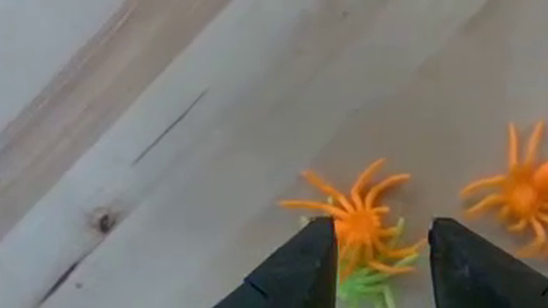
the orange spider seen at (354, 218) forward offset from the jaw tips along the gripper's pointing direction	1.3cm
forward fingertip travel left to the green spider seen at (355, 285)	1.0cm
